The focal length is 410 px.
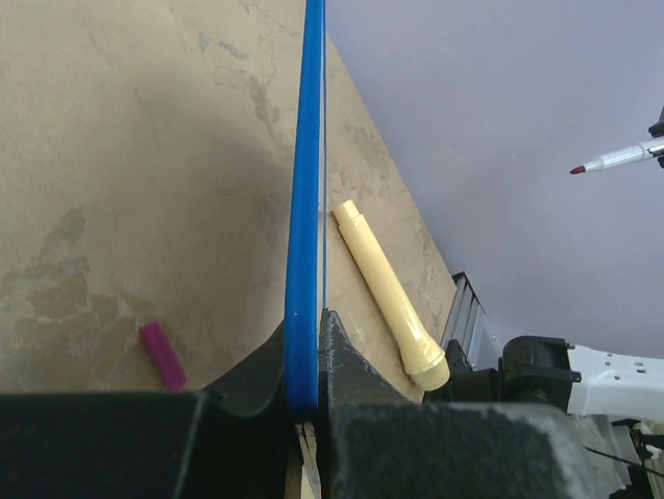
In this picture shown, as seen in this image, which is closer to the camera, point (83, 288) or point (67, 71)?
point (83, 288)

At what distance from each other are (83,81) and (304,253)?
268mm

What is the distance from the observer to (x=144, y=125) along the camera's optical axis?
0.29m

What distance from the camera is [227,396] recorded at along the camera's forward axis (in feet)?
0.24

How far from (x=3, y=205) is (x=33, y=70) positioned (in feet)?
0.30

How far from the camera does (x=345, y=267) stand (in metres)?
0.45

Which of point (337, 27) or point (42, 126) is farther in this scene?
point (337, 27)

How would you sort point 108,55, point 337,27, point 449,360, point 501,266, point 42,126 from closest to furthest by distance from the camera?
point 42,126 < point 108,55 < point 449,360 < point 337,27 < point 501,266

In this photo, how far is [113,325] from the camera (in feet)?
0.75

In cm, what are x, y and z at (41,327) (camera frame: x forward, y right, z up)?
(20.0, -14.3, -3.8)

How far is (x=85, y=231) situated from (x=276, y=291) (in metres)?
0.15

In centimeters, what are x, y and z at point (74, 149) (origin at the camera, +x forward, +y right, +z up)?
(24.5, -15.5, 6.0)

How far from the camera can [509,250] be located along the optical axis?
715 millimetres

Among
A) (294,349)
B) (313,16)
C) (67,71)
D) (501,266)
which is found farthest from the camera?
(501,266)

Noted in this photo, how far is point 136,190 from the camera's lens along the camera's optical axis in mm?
270

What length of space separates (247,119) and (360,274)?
205 millimetres

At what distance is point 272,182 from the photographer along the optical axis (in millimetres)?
395

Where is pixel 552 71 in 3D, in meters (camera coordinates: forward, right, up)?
(0.588, 0.325, 0.261)

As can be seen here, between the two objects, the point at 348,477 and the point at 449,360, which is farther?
the point at 449,360

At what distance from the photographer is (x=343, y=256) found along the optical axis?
1.487 feet

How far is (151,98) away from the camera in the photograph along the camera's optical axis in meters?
0.31

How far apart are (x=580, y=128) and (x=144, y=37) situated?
0.59 metres

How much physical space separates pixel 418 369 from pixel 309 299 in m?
0.41
